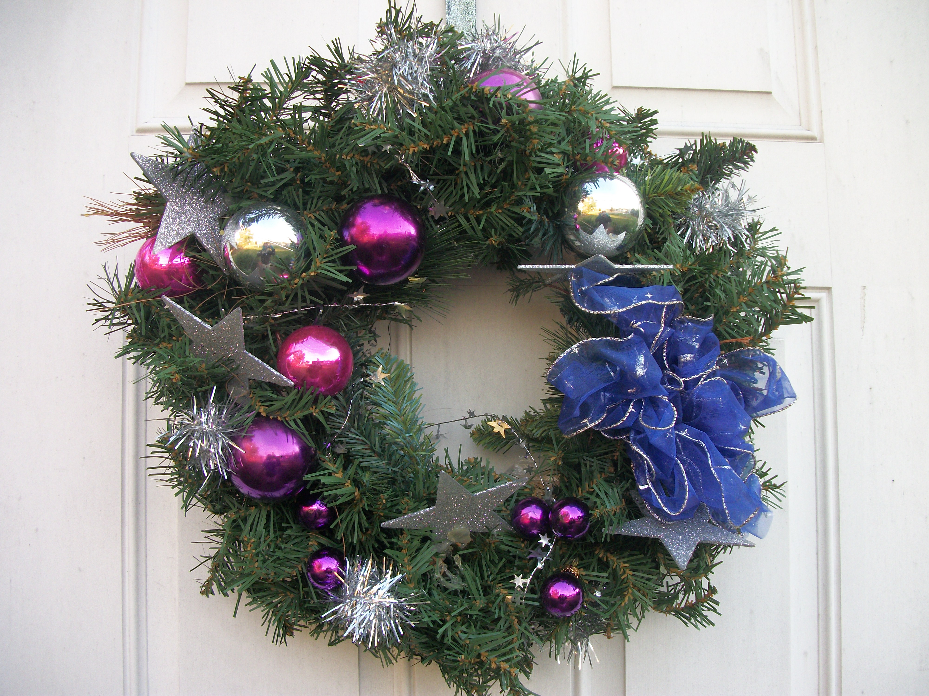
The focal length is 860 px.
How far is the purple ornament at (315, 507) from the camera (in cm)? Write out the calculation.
Edges: (316, 493), (316, 530)
Actual size ~ 2.8 cm
Size in the image = 530 - 493 = 37 px
Distance from the camera = focal length * actual size / size in the image = 860 * 2.8 / 37 = 65.1 cm
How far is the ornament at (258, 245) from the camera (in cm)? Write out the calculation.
Edges: (260, 202), (260, 289)
Actual size ~ 6.8 cm
Size in the image = 289 - 202 = 87 px
Distance from the camera = focal length * actual size / size in the image = 860 * 6.8 / 87 = 67.2 cm
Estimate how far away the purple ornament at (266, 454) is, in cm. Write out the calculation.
Edges: (228, 459), (312, 459)
Actual size ~ 6.6 cm
Size in the image = 312 - 228 = 84 px
Distance from the camera = focal length * actual size / size in the image = 860 * 6.6 / 84 = 67.6 cm
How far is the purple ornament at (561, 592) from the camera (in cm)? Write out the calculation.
Edges: (562, 572), (562, 617)
Actual size ~ 3.5 cm
Size in the image = 617 - 572 = 45 px
Distance from the camera = focal length * actual size / size in the image = 860 * 3.5 / 45 = 66.9 cm
